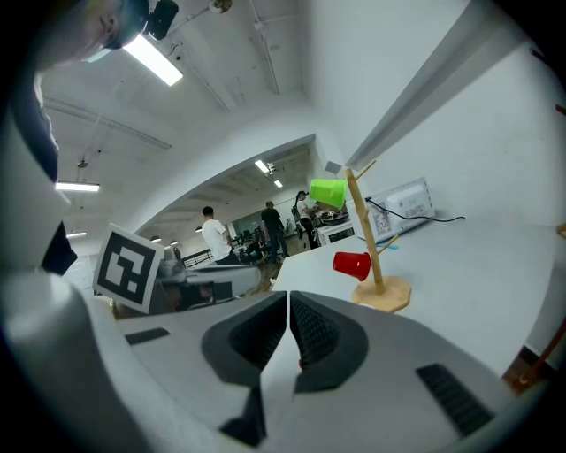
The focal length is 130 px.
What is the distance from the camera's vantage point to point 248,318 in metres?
0.063

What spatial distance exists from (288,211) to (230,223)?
257.0cm

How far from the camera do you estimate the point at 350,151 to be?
4.466 ft

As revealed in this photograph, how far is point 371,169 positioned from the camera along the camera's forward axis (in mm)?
1299

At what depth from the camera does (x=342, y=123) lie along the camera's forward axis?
122.2cm

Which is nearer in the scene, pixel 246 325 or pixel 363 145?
pixel 246 325

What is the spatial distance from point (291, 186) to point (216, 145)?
3646 mm

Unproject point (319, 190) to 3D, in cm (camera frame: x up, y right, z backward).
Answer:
(7.1, 7.2, -28.4)

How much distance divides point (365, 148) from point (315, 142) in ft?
3.191

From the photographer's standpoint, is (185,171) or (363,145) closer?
(363,145)

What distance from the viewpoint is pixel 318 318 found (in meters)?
0.070

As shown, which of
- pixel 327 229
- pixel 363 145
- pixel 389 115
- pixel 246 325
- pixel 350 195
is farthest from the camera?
pixel 350 195

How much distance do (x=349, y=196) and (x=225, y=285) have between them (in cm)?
204.7

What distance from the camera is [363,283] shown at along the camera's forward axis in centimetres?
35.4

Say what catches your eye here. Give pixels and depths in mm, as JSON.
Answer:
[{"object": "tree", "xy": [370, 235], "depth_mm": 280}]

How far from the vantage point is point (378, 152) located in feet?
3.479

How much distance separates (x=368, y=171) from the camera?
138.9 centimetres

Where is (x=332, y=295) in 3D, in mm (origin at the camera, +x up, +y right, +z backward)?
(-230, 145, -380)
